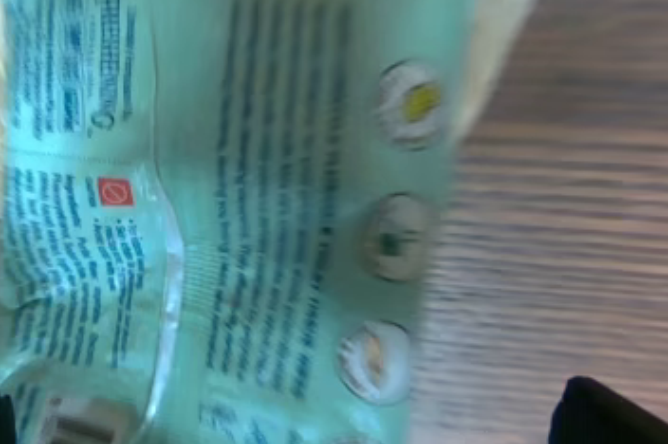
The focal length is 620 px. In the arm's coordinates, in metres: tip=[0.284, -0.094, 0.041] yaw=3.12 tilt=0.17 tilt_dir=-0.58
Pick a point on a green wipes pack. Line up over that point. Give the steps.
Green wipes pack: at (240, 59)
Where the gripper would land: (256, 399)
Gap right in the picture ≈ -0.005 m
Gap up in the picture ≈ 0.052 m
Picture right, in the arm's axes = (cos(yaw), sin(yaw)) = (cos(3.12), sin(3.12)) = (-1.000, 0.022)
Picture up, in the arm's axes = (-sin(yaw), cos(yaw)) = (-0.022, -1.000)
Move = gap right × picture right + gap up × picture up = -0.005 × (-1.000, 0.022) + 0.052 × (-0.022, -1.000) = (0.004, -0.052) m
New position = tip + move = (0.284, -0.094) + (0.004, -0.052) = (0.288, -0.146) m
Length of the move = √(0.004² + (-0.052)²) = 0.052 m
Lined up already (within 0.02 m)? 0.052 ≥ 0.02, so no
